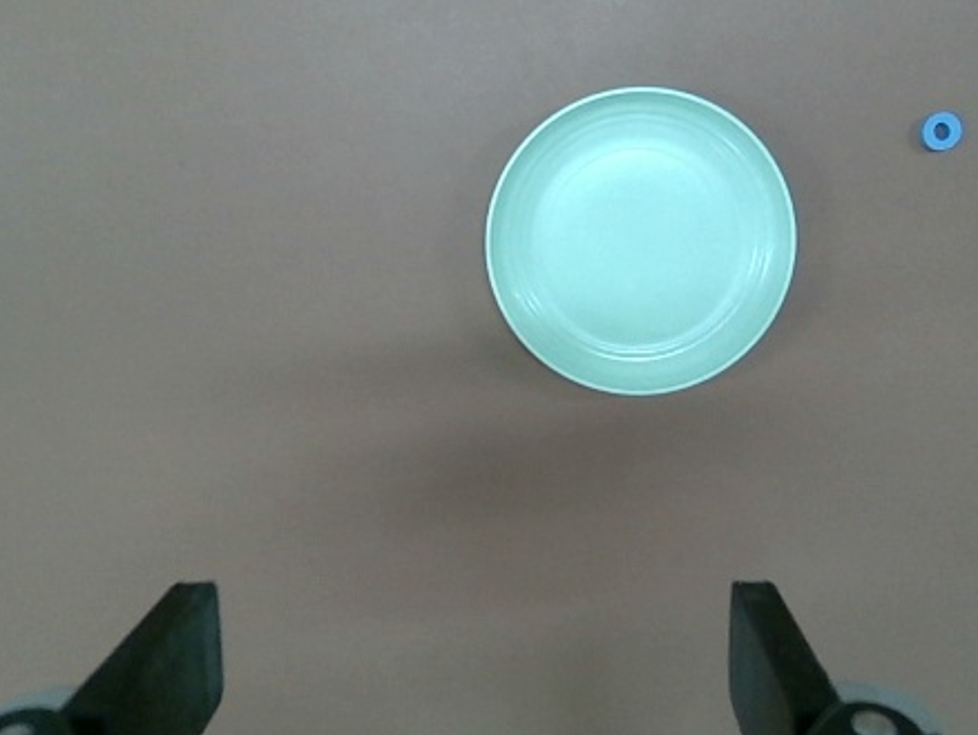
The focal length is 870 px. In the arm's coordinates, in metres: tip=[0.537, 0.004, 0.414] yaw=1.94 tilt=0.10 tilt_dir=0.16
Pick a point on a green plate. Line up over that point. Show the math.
Green plate: at (641, 228)
Where the gripper would land: (529, 252)
Gap right in the image ≈ 0.074 m
Gap up in the image ≈ 0.014 m
Image right, in the arm's axes = (cos(yaw), sin(yaw)) = (cos(1.94), sin(1.94)) = (-0.361, 0.933)
Image up, in the arm's axes = (-sin(yaw), cos(yaw)) = (-0.933, -0.361)
Move = gap right × image right + gap up × image up = 0.074 × (-0.361, 0.933) + 0.014 × (-0.933, -0.361) = (-0.040, 0.064) m
Target = tip + move = (0.537, 0.004) + (-0.040, 0.064) = (0.497, 0.068) m
Length of the move = √((-0.040)² + 0.064²) = 0.075 m
Lined up to begin with (within 0.02 m)? 0.075 ≥ 0.02, so no
